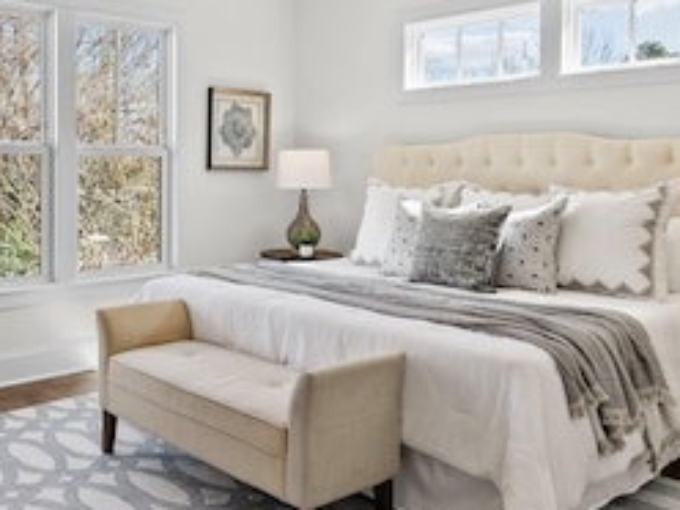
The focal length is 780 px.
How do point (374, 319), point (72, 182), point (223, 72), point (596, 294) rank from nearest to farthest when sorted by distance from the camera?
point (374, 319)
point (596, 294)
point (72, 182)
point (223, 72)

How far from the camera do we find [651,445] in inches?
125

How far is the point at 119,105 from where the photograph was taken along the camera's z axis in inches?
188

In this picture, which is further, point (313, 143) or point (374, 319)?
point (313, 143)

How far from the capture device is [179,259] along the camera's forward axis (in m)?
5.15

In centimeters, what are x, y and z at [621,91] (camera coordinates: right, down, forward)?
(143, -88, 443)

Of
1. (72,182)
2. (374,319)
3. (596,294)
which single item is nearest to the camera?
(374,319)

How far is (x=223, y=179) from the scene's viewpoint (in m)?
5.42

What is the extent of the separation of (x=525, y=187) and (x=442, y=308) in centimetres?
171

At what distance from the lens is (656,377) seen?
3156 mm

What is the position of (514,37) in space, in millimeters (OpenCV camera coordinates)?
(992, -1317, 4865)

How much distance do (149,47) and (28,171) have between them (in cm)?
121

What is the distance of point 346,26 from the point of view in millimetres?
5511

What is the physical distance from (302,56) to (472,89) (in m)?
1.46

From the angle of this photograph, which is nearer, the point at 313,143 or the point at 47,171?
the point at 47,171

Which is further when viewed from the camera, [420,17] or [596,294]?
[420,17]

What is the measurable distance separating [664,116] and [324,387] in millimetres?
2730

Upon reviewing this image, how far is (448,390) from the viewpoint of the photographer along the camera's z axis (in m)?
2.64

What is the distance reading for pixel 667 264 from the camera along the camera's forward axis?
3882 millimetres

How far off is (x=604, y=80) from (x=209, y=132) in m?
2.40

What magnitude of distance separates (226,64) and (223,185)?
33.4 inches

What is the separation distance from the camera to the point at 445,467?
2.75 metres

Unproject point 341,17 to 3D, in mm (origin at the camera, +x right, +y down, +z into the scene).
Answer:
(-21, -1695, 5541)
